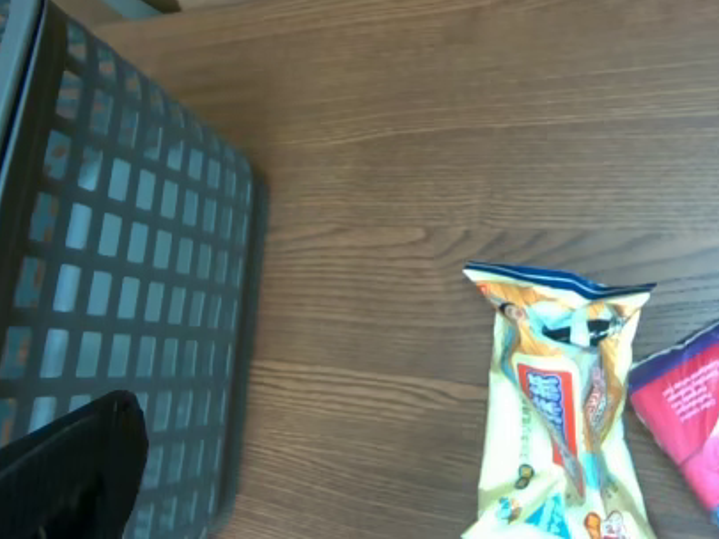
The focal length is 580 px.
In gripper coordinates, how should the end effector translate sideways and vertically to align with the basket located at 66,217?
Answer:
left by 0.209 m; down by 0.069 m
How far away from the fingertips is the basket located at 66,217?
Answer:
0.312 m
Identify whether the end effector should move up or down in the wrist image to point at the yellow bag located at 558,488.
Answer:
down
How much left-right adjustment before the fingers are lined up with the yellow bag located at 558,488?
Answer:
right by 0.083 m
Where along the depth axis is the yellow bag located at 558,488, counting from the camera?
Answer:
0.385 m
